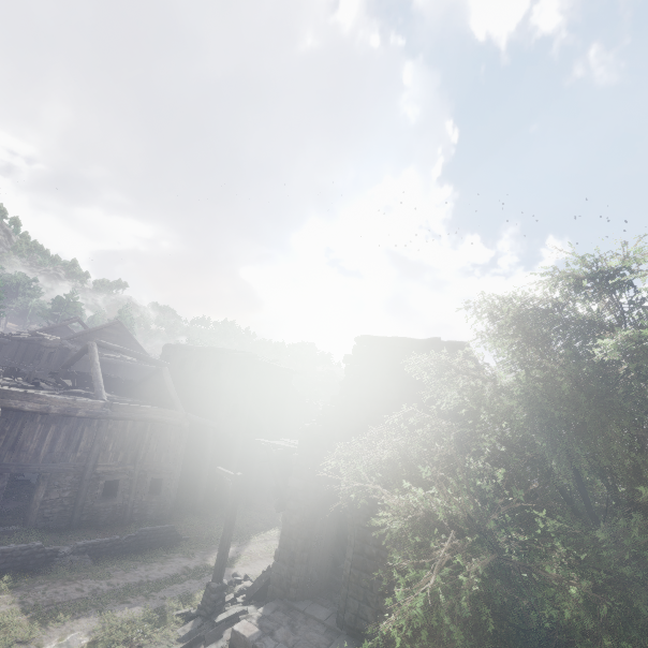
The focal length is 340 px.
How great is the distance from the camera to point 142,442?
63.4ft

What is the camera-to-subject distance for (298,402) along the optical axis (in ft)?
112

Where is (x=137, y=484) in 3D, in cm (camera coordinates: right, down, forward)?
(-1017, 882, 1918)

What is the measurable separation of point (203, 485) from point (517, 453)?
20707 mm

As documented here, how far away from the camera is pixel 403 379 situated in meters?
12.3

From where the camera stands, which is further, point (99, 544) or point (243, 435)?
point (243, 435)

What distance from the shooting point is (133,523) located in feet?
57.7

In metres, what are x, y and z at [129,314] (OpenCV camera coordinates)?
(-30.02, -1.29, 53.72)

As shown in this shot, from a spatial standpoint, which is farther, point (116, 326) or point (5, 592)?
point (116, 326)

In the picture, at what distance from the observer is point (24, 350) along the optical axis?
35055 mm

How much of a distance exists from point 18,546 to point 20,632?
400cm

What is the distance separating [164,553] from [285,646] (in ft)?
28.3

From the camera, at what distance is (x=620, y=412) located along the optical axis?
448 centimetres

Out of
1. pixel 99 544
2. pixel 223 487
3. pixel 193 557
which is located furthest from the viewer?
pixel 223 487

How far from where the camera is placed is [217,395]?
2458 cm

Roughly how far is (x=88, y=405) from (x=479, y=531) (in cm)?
1926

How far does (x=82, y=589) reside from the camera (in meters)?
12.1

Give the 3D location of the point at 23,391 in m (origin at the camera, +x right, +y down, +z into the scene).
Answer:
(-13.40, 3.02, 15.67)

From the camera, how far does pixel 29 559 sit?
1275 centimetres

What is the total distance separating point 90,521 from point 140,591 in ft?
21.9

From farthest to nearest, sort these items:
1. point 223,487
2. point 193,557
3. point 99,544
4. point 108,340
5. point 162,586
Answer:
point 108,340, point 223,487, point 193,557, point 99,544, point 162,586

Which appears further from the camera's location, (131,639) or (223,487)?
(223,487)

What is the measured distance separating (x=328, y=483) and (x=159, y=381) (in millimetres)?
16730
